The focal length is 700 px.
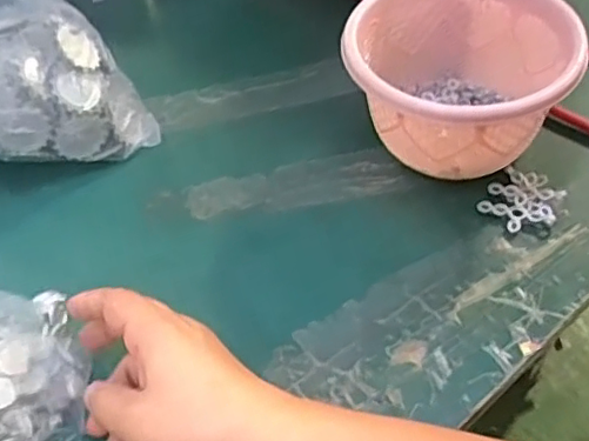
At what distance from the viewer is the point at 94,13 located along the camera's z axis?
65.7 centimetres

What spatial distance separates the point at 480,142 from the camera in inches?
16.39

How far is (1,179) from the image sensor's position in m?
0.517

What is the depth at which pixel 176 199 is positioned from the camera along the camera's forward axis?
48.7cm

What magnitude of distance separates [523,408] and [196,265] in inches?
31.89

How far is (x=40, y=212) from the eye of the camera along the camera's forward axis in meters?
0.492

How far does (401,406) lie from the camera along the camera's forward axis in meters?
0.372

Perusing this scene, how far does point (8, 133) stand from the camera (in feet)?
1.519

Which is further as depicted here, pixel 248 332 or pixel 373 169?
pixel 373 169

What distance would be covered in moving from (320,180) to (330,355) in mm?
136

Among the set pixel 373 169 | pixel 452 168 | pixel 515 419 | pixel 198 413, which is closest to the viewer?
pixel 198 413

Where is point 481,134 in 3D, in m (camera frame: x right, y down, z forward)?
(0.112, -0.051, 0.410)

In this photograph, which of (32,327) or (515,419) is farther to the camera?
(515,419)

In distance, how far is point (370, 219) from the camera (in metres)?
0.457

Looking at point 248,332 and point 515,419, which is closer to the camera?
point 248,332

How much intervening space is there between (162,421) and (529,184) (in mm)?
278

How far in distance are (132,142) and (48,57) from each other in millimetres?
79

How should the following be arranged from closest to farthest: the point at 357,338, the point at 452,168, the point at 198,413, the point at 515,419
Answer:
the point at 198,413
the point at 357,338
the point at 452,168
the point at 515,419

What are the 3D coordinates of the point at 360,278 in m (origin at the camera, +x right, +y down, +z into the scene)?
(0.041, 0.036, 0.429)

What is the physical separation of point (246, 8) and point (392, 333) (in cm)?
36.6

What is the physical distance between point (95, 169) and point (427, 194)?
0.783ft

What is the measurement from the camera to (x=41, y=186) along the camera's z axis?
1.670 ft

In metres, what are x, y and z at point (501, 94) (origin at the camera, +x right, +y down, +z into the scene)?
(0.150, -0.091, 0.497)
